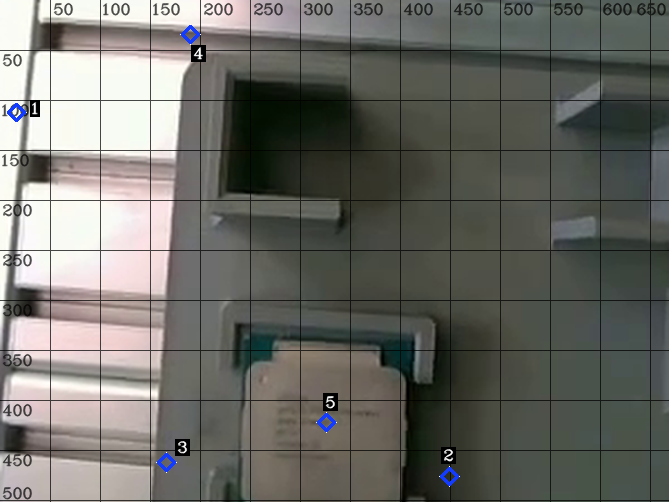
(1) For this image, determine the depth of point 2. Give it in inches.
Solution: approximately 10.0 in
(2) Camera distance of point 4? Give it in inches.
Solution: approximately 10.2 in
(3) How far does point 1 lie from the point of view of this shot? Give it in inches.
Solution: approximately 10.1 in
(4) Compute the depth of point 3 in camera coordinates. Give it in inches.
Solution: approximately 9.9 in
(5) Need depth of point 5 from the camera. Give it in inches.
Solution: approximately 9.4 in
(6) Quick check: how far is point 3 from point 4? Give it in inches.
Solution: approximately 4.9 in
